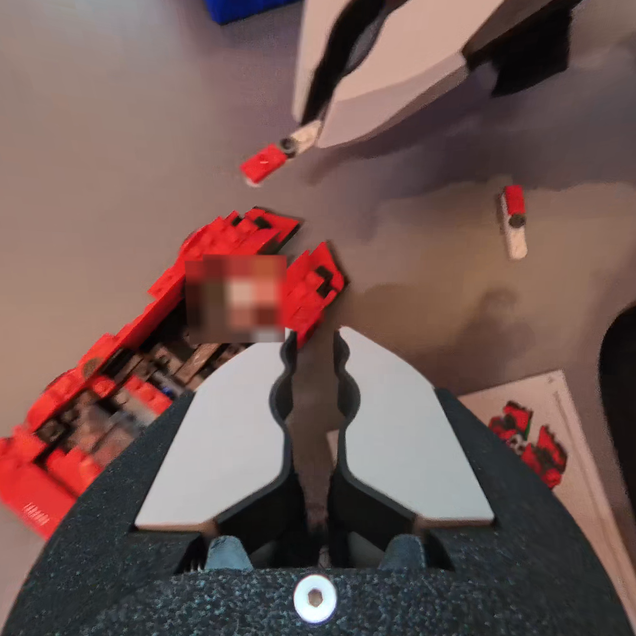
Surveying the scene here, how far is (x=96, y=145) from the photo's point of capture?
19.8 centimetres

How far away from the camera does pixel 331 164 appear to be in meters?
0.203

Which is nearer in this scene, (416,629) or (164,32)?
(416,629)

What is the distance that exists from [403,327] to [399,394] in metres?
0.096

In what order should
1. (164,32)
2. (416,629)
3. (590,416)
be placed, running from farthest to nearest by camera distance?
(164,32) > (590,416) > (416,629)

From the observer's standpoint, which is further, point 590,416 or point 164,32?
point 164,32

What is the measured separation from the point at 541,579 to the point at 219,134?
0.741ft

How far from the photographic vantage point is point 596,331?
188mm

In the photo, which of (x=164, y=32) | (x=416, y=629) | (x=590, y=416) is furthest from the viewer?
(x=164, y=32)

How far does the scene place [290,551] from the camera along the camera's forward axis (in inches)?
6.08

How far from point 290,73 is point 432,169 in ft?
0.318

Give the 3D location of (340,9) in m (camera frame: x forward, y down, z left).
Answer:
(0.123, -0.096, -0.007)

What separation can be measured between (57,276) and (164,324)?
0.061 m

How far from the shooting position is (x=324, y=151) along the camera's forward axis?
8.07 inches

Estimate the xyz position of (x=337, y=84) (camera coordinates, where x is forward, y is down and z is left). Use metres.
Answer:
(0.128, -0.077, -0.007)

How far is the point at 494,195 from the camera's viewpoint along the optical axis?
8.02 inches

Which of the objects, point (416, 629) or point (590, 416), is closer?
point (416, 629)

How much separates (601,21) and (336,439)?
0.295 m

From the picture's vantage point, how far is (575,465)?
0.169 metres

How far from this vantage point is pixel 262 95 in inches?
8.31

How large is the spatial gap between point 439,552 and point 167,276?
151 mm

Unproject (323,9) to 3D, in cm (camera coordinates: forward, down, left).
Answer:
(12.6, -9.9, -0.2)

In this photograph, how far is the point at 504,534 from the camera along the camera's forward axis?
0.057m
